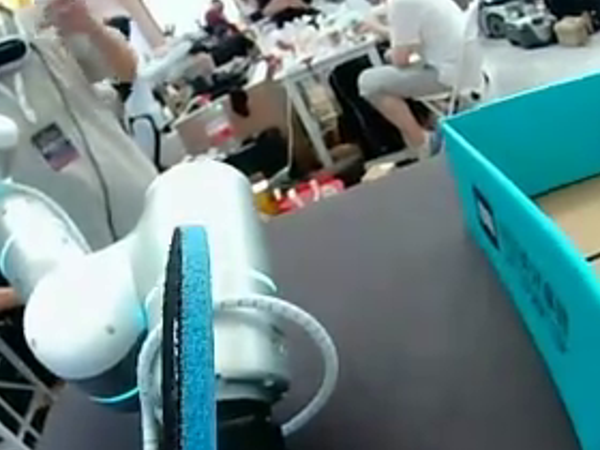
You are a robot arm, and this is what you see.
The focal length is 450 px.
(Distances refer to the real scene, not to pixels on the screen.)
| pixel <579, 281> ↔ pixel <76, 356> distance | 355 millimetres. |
| point-to-point distance pixel <369, 106>–pixel <583, 386> | 2333 millimetres. |
| depth reading for pixel <114, 133> | 942 millimetres. |
| relative depth pixel <125, 146> wrt pixel <76, 356> | 656 millimetres. |
| less depth (pixel <579, 262> vs pixel <369, 106>) | Pixel <579, 262>. |
